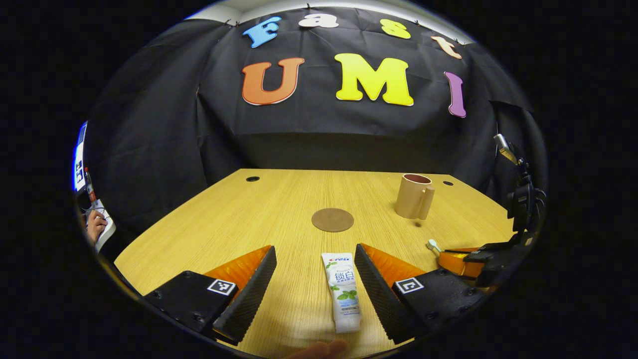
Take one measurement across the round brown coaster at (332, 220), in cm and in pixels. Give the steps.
True size ≈ 8.8 cm
Opposite edges: (311, 220), (354, 220)
Size in the image = 354 - 311 = 43 px
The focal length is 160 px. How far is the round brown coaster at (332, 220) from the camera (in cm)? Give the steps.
Depth = focal length * true size / size in the image = 160 * 8.8 / 43 = 32.7 cm
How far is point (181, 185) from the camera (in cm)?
52.5
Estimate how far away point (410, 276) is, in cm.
7.6
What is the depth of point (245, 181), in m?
0.525
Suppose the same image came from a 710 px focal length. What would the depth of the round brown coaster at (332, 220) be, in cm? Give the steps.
Depth = focal length * true size / size in the image = 710 * 8.8 / 43 = 145.3 cm
